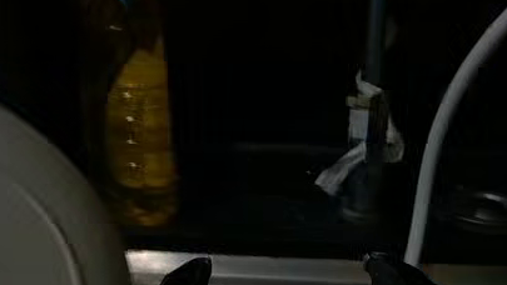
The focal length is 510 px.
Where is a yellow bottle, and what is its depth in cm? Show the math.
Location: (138, 106)
Edge pixels: (132, 55), (147, 226)
Size in pixels = √((147 − 132)² + (226 − 55)²) = 172 px
True size ≈ 15.0 cm
Distance from the camera = focal length × true size / size in pixels = 510 × 15.0 / 172 = 44.5 cm
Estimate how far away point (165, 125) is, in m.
0.437
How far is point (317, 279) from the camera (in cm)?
41.1
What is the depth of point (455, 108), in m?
0.333
